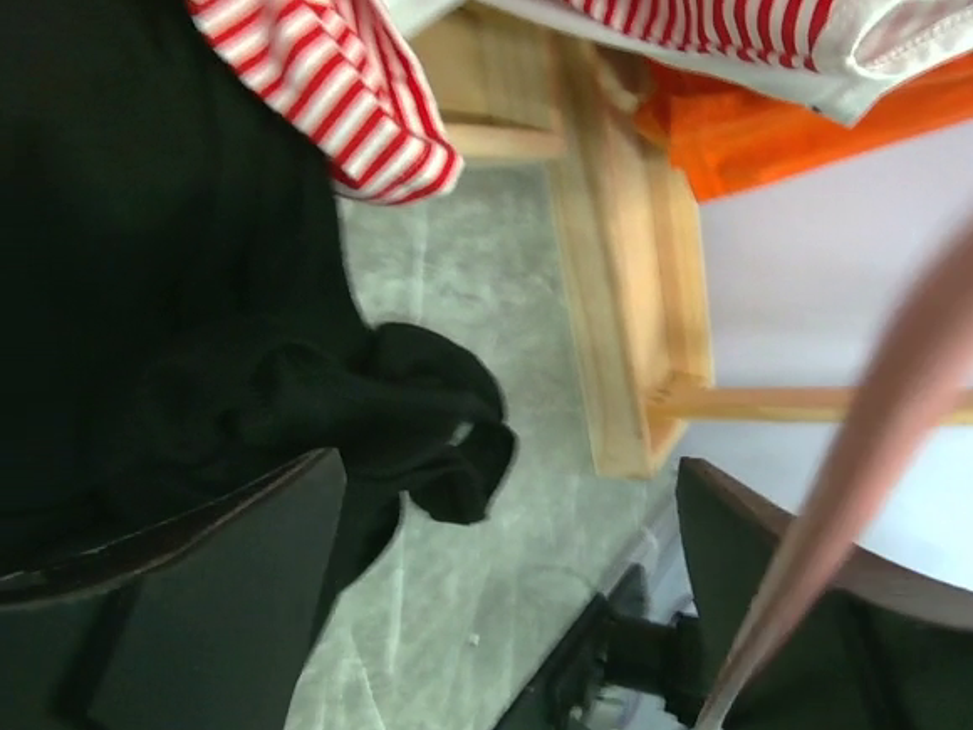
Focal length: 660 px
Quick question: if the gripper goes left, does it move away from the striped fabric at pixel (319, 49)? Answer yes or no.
No.
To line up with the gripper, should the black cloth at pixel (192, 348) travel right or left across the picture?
Right.
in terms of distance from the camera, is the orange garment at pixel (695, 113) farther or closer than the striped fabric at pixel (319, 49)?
Farther.
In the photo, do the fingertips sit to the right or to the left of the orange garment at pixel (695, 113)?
Left.
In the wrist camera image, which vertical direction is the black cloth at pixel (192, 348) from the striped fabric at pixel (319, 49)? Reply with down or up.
Down.
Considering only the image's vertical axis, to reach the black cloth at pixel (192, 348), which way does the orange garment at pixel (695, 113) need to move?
Down.
